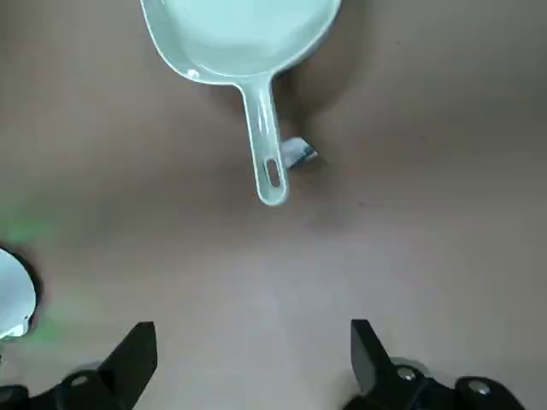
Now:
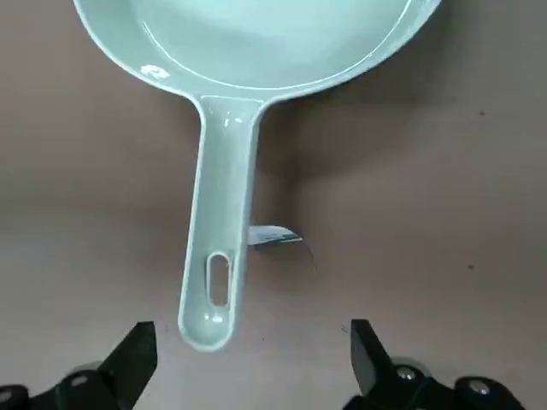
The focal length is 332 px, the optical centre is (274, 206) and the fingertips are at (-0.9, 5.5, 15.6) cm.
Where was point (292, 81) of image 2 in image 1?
[284, 61]
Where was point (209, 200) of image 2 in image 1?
[257, 132]
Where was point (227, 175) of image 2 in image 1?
[262, 119]
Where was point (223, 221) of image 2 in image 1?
[267, 141]
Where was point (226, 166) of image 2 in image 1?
[260, 113]
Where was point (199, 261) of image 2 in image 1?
[261, 166]
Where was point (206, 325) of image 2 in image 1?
[272, 196]
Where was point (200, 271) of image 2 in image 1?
[262, 171]
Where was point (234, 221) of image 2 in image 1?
[272, 139]
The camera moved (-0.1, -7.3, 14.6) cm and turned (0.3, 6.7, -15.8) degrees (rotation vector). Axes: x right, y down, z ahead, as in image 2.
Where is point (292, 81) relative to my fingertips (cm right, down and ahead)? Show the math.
In image 1: (284, 61)
Lens distortion: small, but the point shifts too little to triangulate reliably
Depth by eye ≈ 22.2 cm
Right of the camera = (x − centre x) × depth ÷ focal length = (292 − 274) × 22.2 ÷ 332 = 1.2 cm
Down from the camera = (y − centre y) × depth ÷ focal length = (81 − 206) × 22.2 ÷ 332 = -8.4 cm
Offset = (right, down, depth) − fingertips = (1.2, -8.4, 22.2) − (-0.9, 5.5, 15.6) = (2.1, -13.9, 6.6) cm
Would closing now pinch that exact spot? no
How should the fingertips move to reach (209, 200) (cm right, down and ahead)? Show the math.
In image 1: (257, 132)
Lens distortion: small
Corrected for the turn = (257, 132) rotated by (-0.3, -6.7, 15.8) degrees = (239, 126)
Parallax in y = 126 − 200 = -74 px
Pixels from centre = 126 − 206 = -80 px
Depth = (focal length × move down − pixels from centre × move ahead) ÷ parallax = (332 × (-7.3) − (-80) × 14.6) ÷ (-74) = (-2423.6 − (-1168)) ÷ (-74) = -1255.6 ÷ (-74) = 17.0 cm
Right of the camera = (x − centre x) × depth ÷ focal length = (209 − 274) × 17.0 ÷ 332 = -3.3 cm
Down from the camera = (y − centre y) × depth ÷ focal length = (200 − 206) × 17.0 ÷ 332 = -0.3 cm
Offset = (right, down, depth) − fingertips = (-3.3, -0.3, 17.0) − (-0.9, 5.5, 15.6) = (-2.4, -5.8, 1.4) cm
Would closing now pinch that exact spot? no
